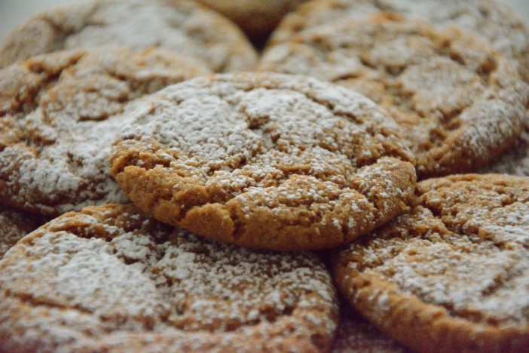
Q1. Report the longest visible dimension of the round cookie near (264, 161). Measure in millimetres. Number only.
A1. 69

Q2. How far is the round cookie near (264, 161) from where the picture was taken? Measure in millimetres. Number only.
A2. 174

